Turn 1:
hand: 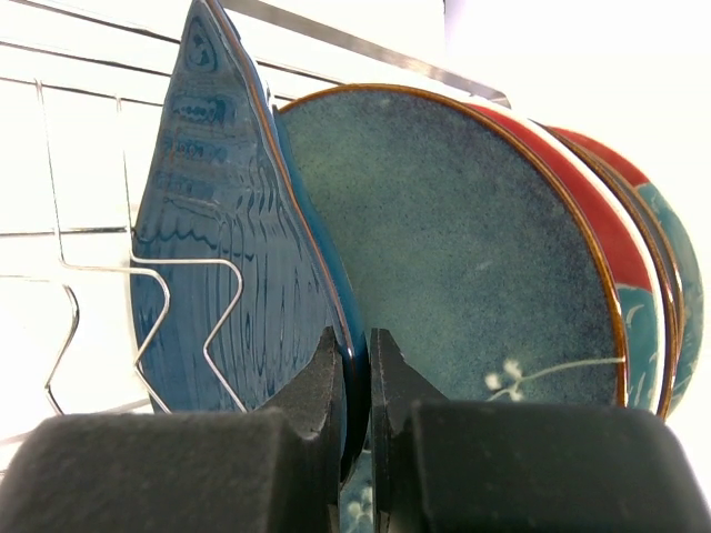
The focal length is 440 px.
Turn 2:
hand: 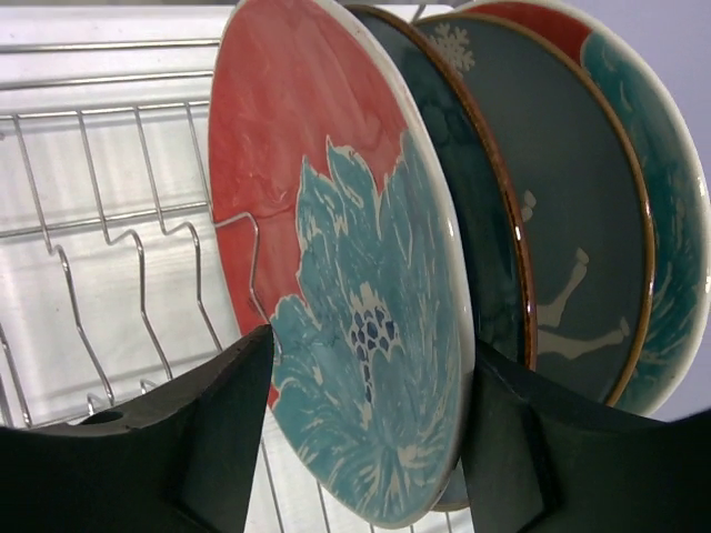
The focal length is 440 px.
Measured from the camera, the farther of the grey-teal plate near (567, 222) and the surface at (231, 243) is the surface at (231, 243).
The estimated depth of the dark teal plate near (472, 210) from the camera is 0.113 m.
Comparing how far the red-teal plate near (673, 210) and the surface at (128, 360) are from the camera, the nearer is the red-teal plate near (673, 210).
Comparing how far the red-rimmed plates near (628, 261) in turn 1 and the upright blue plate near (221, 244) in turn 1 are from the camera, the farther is the upright blue plate.
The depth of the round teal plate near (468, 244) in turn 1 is 0.162 m.
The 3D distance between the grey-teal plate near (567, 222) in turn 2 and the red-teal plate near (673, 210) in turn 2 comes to 0.033 m.
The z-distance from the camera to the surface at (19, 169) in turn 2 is 0.256 m.
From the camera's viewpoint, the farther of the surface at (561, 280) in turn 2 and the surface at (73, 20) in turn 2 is the surface at (73, 20) in turn 2.
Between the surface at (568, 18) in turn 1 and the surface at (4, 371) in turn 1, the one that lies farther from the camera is the surface at (568, 18) in turn 1.
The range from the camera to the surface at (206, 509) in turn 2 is 0.086 m.
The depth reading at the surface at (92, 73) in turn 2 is 0.269 m.
